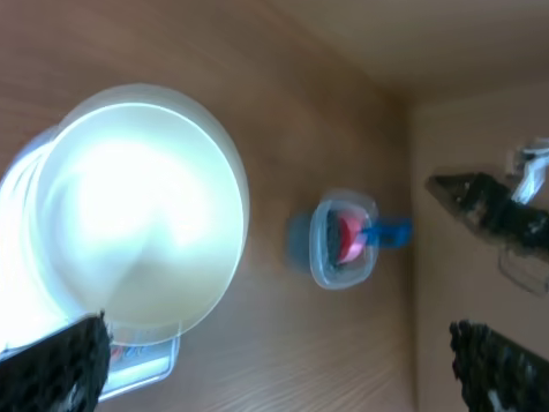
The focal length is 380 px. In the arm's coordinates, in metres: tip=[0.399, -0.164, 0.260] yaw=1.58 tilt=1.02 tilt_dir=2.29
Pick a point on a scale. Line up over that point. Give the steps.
Scale: pixel (21, 315)
Going straight down, the gripper lands at: (2, 282)
Error right in the picture ≈ 0.013 m
Error up in the picture ≈ -0.023 m
Picture right, in the arm's axes = (cos(yaw), sin(yaw)) = (cos(1.58), sin(1.58)) = (-0.009, 1.000)
Picture up, in the arm's axes = (-sin(yaw), cos(yaw)) = (-1.000, -0.009)
Move = error right × picture right + error up × picture up = 0.013 × (-0.009, 1.000) + (-0.023) × (-1.000, -0.009) = (0.023, 0.013) m
Target = tip + move = (0.399, -0.164) + (0.023, 0.013) = (0.422, -0.151) m
Length of the move = √(0.023² + 0.013²) = 0.026 m
Lined up before the move (within 0.02 m)? 0.026 ≥ 0.02, so no
